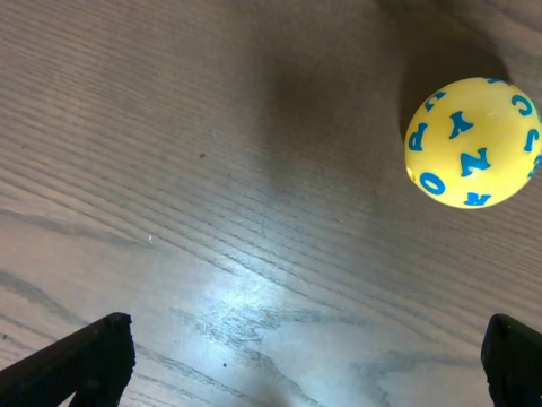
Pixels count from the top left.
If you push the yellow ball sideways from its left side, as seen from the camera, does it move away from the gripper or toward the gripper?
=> away from the gripper
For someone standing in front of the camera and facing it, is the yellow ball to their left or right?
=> left
